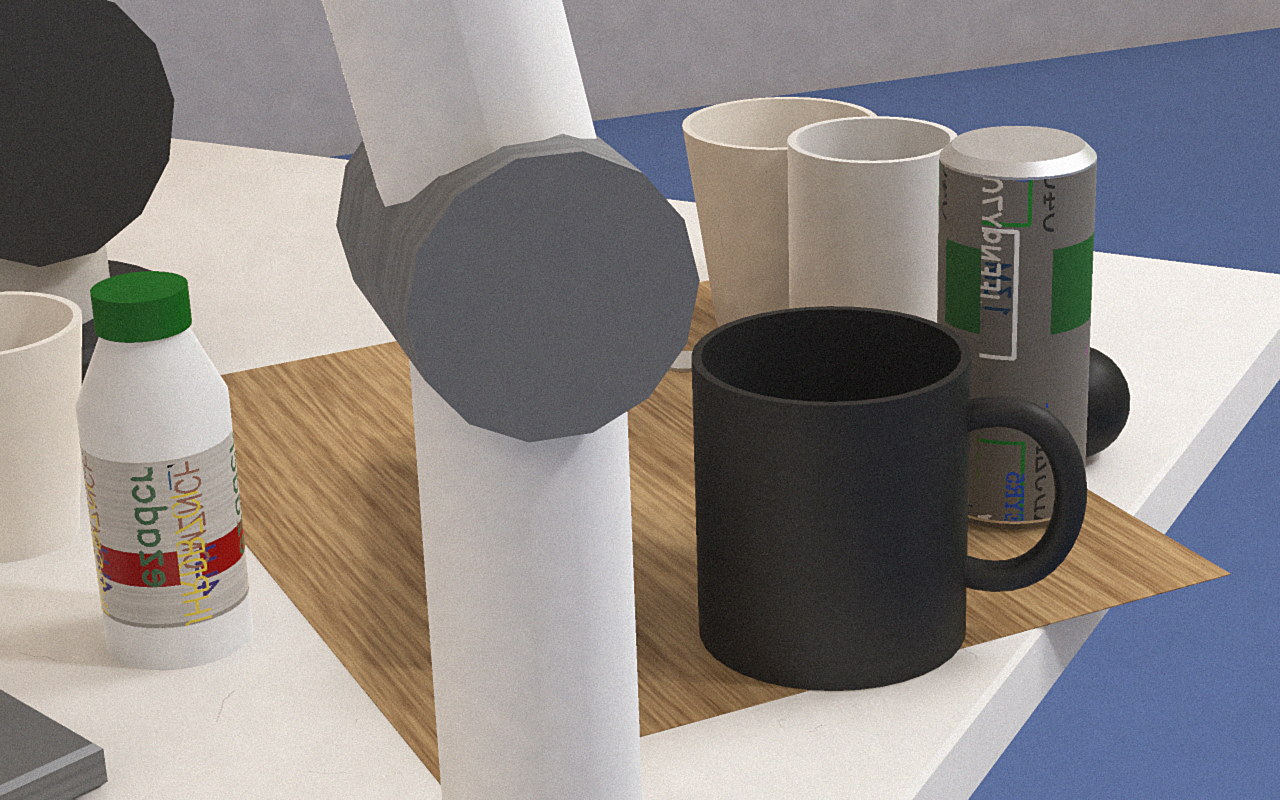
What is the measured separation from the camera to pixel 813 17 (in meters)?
4.70

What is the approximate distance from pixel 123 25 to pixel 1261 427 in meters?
2.40

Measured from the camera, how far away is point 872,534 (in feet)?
2.38

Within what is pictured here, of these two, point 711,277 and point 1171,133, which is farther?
point 1171,133

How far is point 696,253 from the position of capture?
1145 millimetres

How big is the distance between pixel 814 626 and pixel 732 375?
0.09 meters

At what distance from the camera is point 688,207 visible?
1.21 metres

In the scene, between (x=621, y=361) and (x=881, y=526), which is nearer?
(x=621, y=361)

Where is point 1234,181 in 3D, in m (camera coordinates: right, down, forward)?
(1.013, -0.372, 4.104)

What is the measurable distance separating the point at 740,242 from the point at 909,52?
387.9cm

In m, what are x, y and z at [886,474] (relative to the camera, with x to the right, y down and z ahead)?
(0.074, 0.022, 0.719)

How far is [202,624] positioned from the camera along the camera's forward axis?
77.0 cm

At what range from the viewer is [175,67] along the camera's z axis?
4.27 metres

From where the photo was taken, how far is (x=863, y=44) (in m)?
4.76

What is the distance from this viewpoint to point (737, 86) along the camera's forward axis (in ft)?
15.39

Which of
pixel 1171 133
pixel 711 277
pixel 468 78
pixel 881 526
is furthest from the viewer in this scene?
pixel 1171 133

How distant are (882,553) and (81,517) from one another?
0.32m
